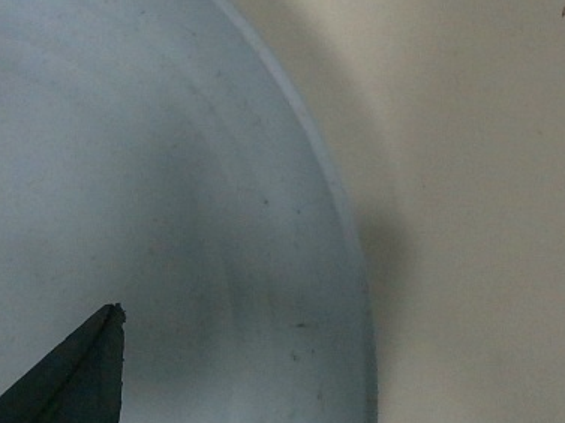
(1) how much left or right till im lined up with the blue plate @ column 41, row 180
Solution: Left by 6.8 centimetres
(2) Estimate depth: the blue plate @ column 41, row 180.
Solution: ~14.2 centimetres
